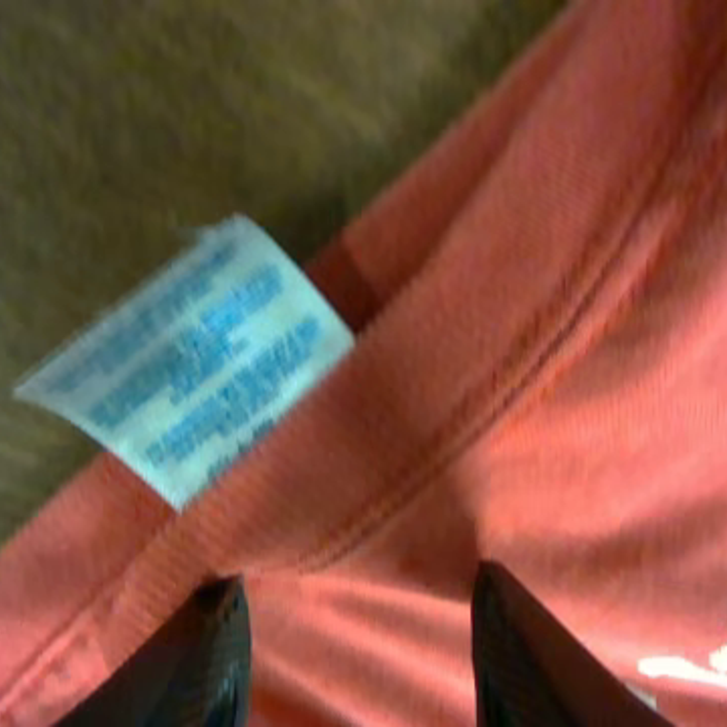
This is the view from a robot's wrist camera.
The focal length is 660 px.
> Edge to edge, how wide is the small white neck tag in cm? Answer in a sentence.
Edge to edge, the small white neck tag spans 3.4 cm.
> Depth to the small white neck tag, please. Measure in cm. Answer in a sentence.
Seen from the camera, the small white neck tag lies at a depth of 8.7 cm.
